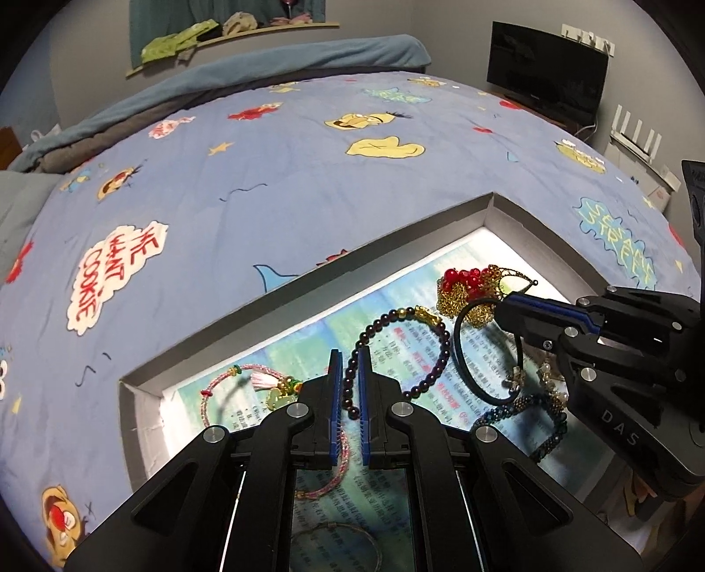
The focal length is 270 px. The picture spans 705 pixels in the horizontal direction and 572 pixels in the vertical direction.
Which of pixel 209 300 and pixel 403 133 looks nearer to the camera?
pixel 209 300

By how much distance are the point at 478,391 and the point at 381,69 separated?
3.766ft

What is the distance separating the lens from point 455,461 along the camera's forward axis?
0.064m

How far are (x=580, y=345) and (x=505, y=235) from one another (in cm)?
13.0

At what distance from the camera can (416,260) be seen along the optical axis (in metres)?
0.184

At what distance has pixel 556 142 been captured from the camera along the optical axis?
15.77 inches

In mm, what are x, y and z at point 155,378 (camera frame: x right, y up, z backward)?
(-117, -52, -124)

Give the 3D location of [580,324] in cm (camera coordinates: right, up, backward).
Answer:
(10.8, -1.6, -9.4)

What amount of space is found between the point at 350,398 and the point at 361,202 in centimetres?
17.4

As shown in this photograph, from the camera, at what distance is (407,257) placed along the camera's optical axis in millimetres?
178

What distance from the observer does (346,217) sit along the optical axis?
0.747 feet

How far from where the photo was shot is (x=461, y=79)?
4.434 feet

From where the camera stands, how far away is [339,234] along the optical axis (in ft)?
0.704

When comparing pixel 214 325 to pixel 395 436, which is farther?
pixel 214 325

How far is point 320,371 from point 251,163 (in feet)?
0.964

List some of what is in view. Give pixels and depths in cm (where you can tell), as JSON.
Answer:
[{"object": "dark purple bead bracelet", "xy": [445, 354]}, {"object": "printed bedspread", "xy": [265, 185], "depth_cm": 27.1}]

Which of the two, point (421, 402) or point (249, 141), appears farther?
point (249, 141)

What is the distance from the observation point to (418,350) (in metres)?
0.149
